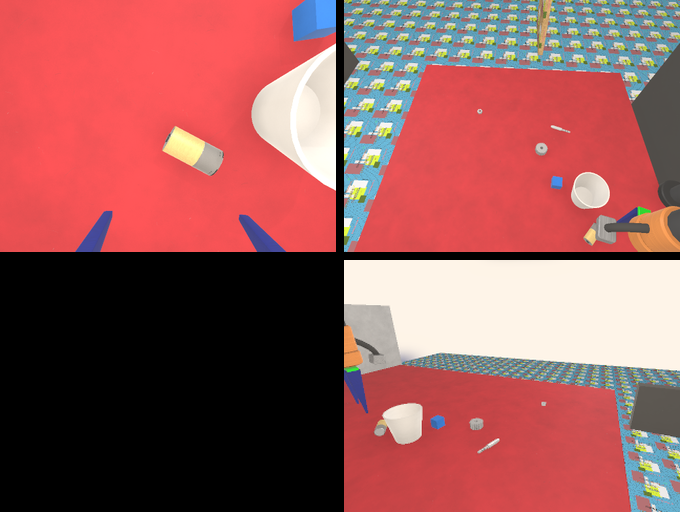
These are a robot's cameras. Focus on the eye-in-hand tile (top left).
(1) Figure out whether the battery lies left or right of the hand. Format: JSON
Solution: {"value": "right"}
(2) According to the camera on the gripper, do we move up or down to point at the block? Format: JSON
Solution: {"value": "up"}
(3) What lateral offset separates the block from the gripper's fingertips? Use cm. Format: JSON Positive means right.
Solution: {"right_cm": 11.7}
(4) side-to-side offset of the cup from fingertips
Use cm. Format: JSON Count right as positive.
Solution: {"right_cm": 14.0}
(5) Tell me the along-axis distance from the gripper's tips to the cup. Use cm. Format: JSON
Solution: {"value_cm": 7.1}
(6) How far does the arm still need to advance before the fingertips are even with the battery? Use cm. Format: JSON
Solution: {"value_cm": 5.4}
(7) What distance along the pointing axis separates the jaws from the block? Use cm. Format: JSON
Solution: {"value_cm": 5.3}
